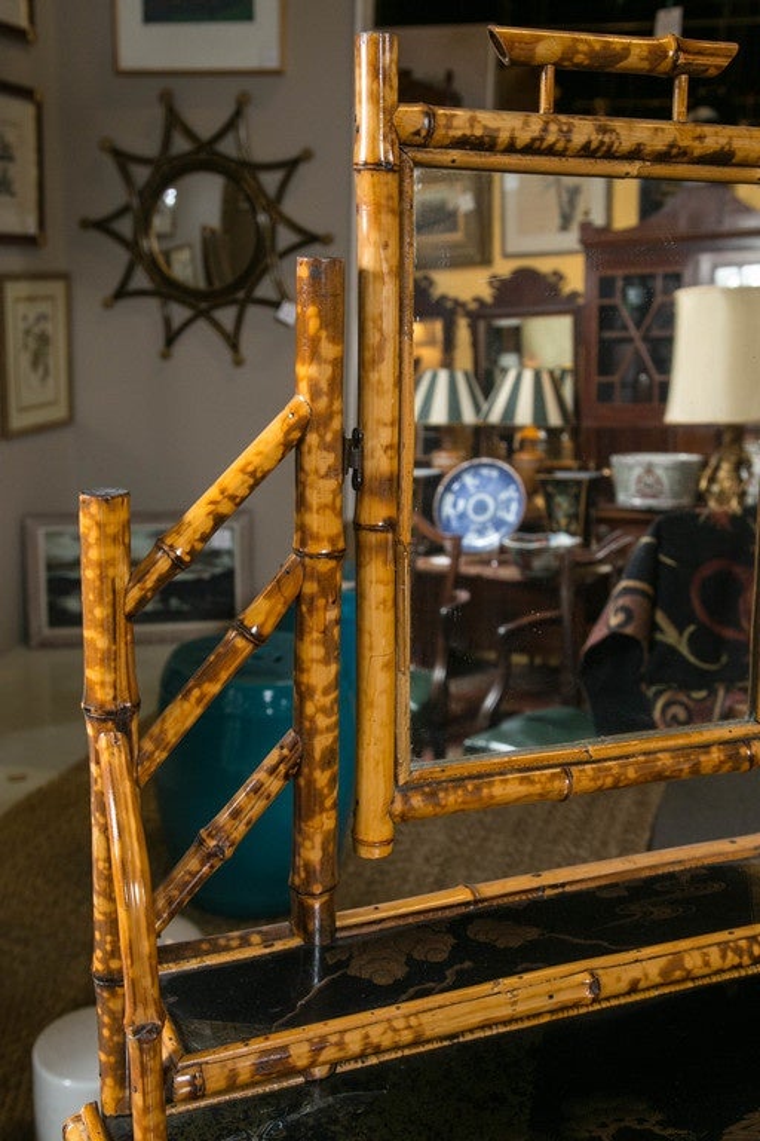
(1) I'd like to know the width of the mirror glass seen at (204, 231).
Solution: 0.29 metres
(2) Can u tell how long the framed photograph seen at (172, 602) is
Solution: 0.56 metres
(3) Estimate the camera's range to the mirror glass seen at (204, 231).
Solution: 4.65 metres
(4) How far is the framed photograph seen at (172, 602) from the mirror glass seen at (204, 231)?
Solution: 0.93 metres
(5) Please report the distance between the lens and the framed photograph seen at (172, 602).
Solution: 4.74 metres
